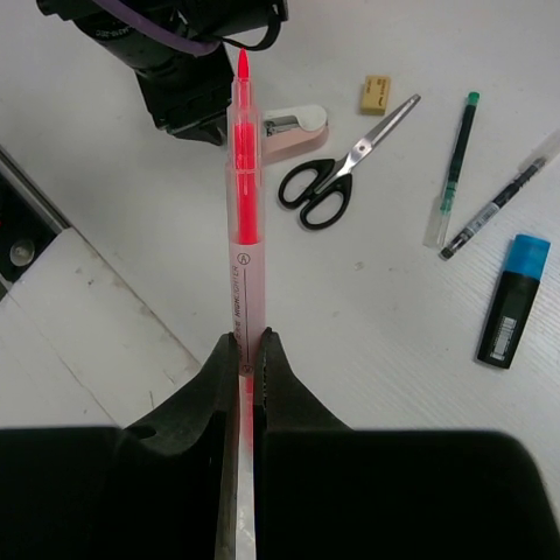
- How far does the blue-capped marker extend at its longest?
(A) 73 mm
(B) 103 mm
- (B)
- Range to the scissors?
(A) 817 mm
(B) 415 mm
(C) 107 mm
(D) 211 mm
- (B)
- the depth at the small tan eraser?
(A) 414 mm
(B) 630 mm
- (A)
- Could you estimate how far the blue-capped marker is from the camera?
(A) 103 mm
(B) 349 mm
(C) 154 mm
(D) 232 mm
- (B)
